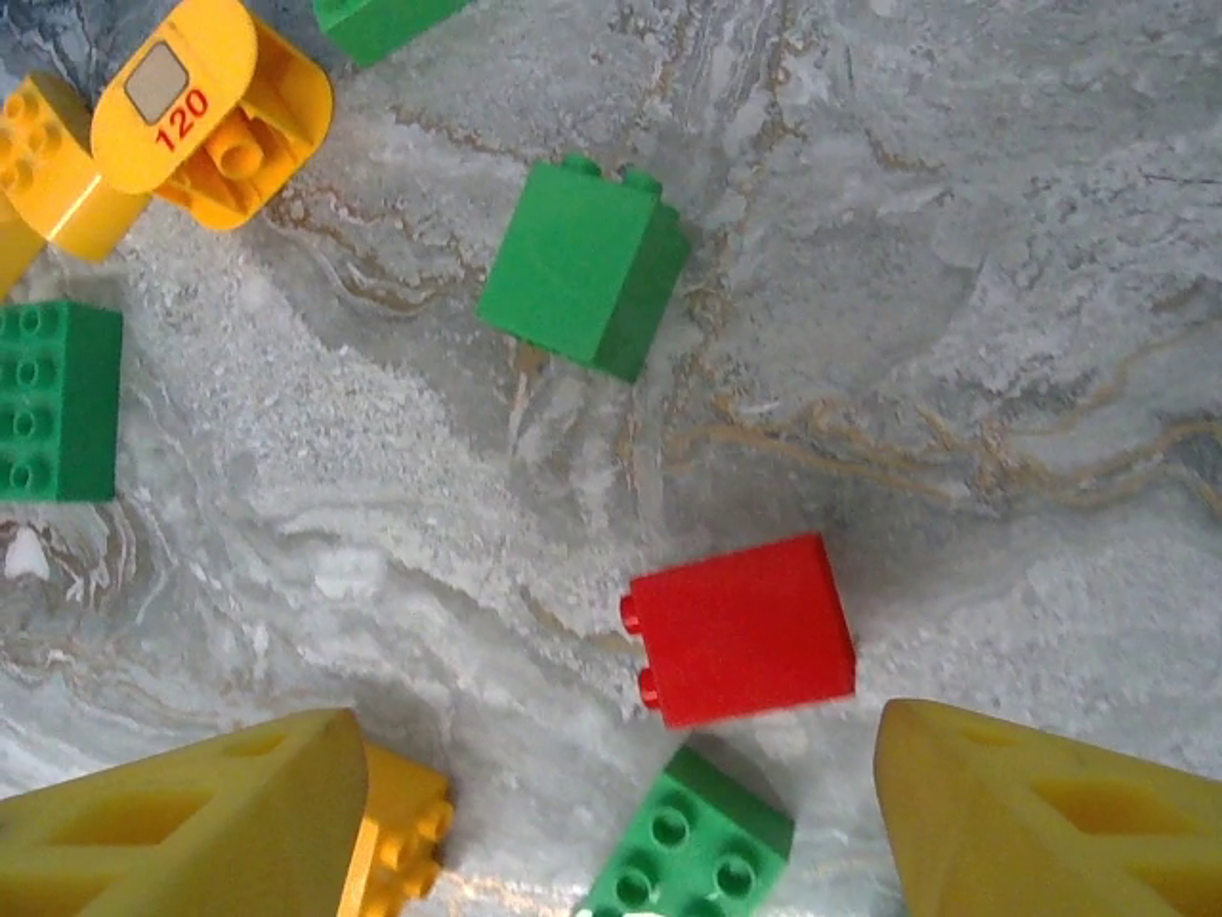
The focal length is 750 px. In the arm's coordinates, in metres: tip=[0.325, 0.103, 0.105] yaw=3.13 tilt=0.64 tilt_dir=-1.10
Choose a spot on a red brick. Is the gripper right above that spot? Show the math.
Red brick: pixel (741, 627)
Where the gripper would land: (714, 667)
Offset right in the image ≈ 0.005 m
Offset up in the image ≈ 0.008 m
Image right, in the arm's axes = (cos(yaw), sin(yaw)) = (cos(3.13), sin(3.13)) = (-1.000, 0.012)
Image up, in the arm's axes = (-sin(yaw), cos(yaw)) = (-0.012, -1.000)
Move = offset right × image right + offset up × image up = 0.005 × (-1.000, 0.012) + 0.008 × (-0.012, -1.000) = (-0.005, -0.008) m
Goal = tip + move = (0.325, 0.103) + (-0.005, -0.008) = (0.320, 0.095) m
Distance to move = √((-0.005)² + (-0.008)²) = 0.009 m
Lined up (within 0.02 m)? 0.009 < 0.02, so yes
